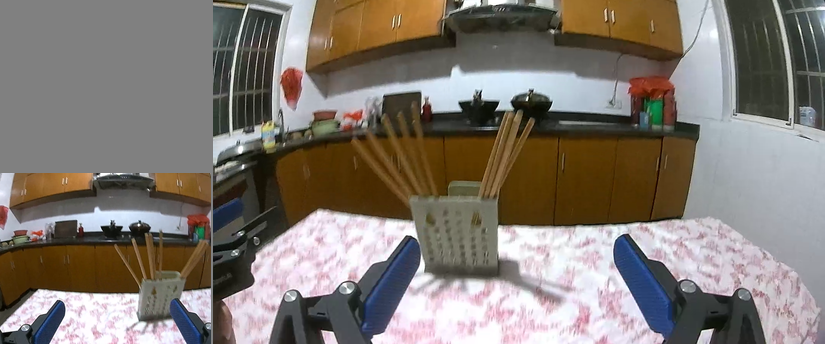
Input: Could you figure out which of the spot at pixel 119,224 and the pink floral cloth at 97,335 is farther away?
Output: The spot at pixel 119,224 is more distant.
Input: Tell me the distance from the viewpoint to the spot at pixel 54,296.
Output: Its depth is about 0.50 m.
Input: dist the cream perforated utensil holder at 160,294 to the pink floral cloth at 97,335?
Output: It's about 0.21 m.
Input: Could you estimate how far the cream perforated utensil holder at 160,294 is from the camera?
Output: About 0.32 m from the camera.
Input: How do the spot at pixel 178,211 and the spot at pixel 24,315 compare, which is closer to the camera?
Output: Closer: the spot at pixel 24,315
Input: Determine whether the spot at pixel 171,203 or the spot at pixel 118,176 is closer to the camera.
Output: the spot at pixel 118,176
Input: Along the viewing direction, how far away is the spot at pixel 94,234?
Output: Somewhere near 2.10 m.
